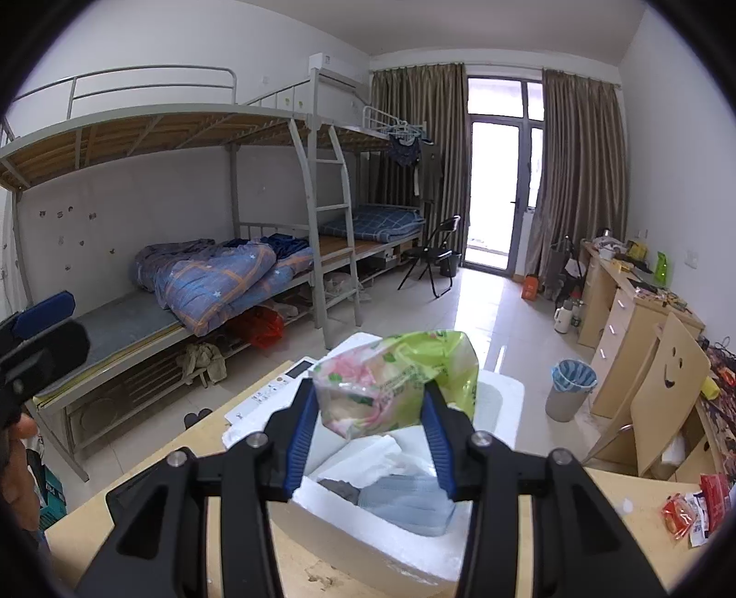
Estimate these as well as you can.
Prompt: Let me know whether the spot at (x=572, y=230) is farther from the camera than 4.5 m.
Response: Nope.

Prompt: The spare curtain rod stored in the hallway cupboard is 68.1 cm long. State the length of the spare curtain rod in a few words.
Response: 68.1 cm long

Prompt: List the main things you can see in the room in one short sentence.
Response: There are bunk beds with bedding, a ladder, curtains, a glass door, chairs, desks, a bin, a white foam box and a plastic packet.

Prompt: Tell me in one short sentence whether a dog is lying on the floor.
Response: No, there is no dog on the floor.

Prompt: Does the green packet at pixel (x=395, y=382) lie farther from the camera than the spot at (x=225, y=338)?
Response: Nope.

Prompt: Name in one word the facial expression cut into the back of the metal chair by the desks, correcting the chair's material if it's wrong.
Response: Wooden

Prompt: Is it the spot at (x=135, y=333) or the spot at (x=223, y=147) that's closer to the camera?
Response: The nearer one is the spot at (x=135, y=333).

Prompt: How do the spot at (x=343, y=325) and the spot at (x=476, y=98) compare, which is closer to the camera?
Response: It looks like the spot at (x=343, y=325) is nearer.

